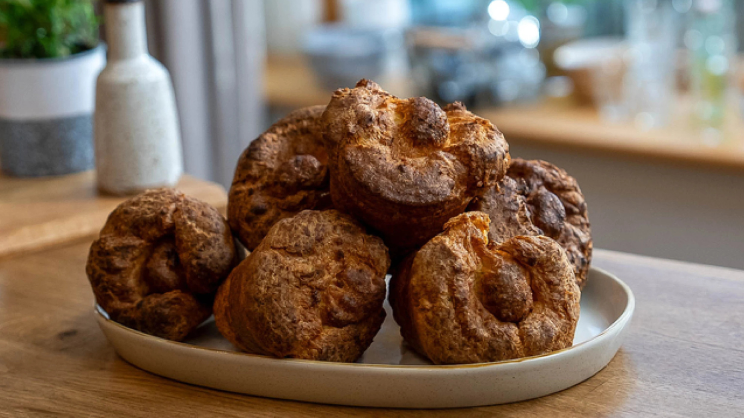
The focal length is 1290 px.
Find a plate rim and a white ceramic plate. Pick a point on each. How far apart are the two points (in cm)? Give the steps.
Plate rim: at (402, 367), depth ≈ 63.3 cm
White ceramic plate: at (390, 361), depth ≈ 68.1 cm
Gap across the image ≈ 0.6 cm
Depth gap = 68.1 − 63.3 = 4.8 cm
Distance = √(gap across the image² + depth gap²) = √(0.6² + 4.8²) = 4.8 cm
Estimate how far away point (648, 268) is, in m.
0.83
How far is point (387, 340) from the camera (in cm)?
70.7
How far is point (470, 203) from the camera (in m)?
0.69
